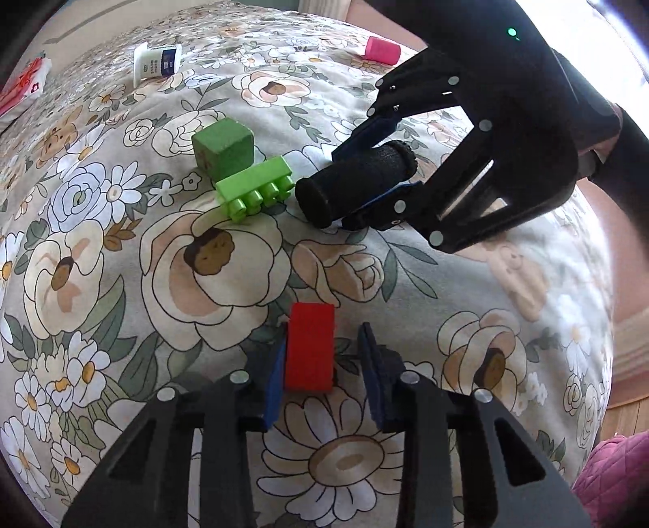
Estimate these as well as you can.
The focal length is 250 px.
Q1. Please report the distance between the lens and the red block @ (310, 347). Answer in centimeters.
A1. 9.9 centimeters.

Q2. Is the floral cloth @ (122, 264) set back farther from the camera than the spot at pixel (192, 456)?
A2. Yep.

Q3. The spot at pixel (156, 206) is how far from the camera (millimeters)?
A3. 127 millimeters.

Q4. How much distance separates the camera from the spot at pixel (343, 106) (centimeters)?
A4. 21.2 centimeters.

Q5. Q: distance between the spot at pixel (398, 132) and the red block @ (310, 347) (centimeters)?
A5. 20.7 centimeters.

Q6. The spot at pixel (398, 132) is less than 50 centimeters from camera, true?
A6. Yep.

